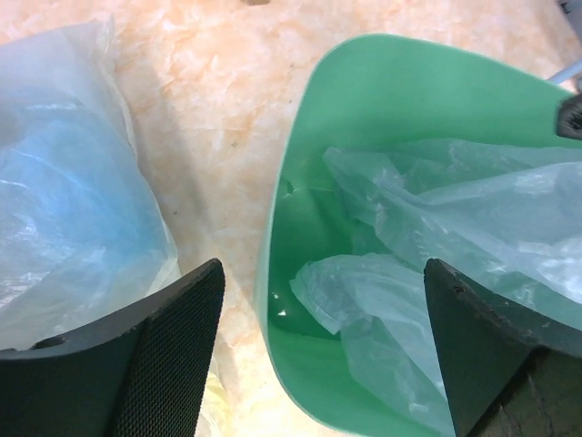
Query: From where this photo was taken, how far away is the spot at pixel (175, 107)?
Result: About 45.2 cm.
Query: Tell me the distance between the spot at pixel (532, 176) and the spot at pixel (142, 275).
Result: About 29.5 cm.
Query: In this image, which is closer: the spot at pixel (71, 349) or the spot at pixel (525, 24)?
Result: The spot at pixel (71, 349).
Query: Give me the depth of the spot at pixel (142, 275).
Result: About 33.0 cm.
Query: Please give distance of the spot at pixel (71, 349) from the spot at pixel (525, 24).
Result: About 69.9 cm.
